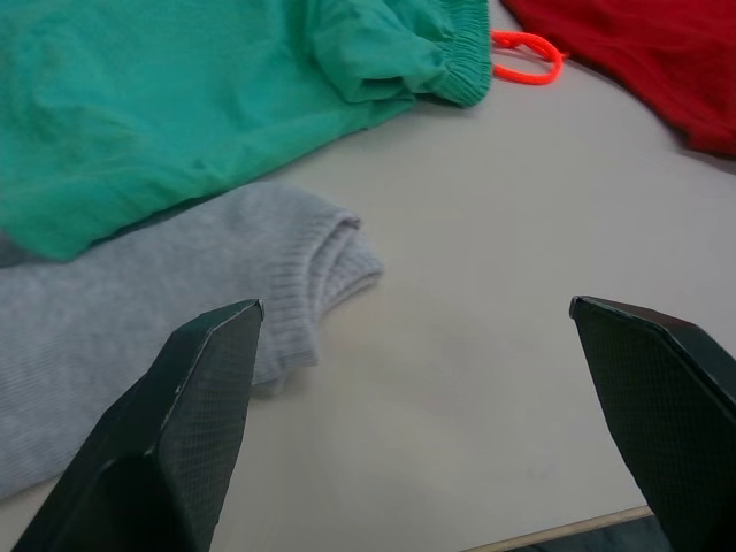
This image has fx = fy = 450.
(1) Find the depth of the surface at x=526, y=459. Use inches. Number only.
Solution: 5.3
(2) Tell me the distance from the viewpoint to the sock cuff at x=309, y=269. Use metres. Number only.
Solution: 0.156
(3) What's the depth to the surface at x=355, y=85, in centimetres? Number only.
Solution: 22.5
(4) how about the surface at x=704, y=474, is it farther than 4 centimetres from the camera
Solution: Yes
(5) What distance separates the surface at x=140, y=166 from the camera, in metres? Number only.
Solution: 0.184
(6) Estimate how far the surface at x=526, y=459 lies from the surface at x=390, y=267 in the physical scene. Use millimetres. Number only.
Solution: 83
